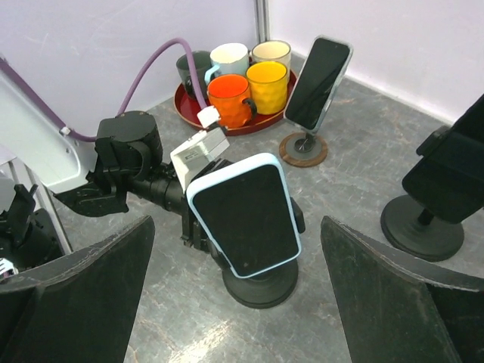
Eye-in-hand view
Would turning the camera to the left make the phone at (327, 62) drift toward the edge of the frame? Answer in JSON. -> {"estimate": "yes"}
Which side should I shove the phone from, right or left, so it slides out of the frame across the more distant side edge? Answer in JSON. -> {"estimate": "right"}
